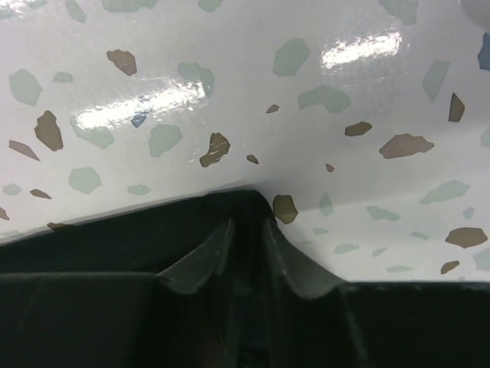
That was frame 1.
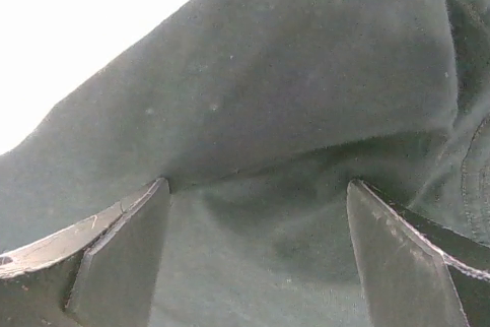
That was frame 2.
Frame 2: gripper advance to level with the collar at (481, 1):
1.2 centimeters
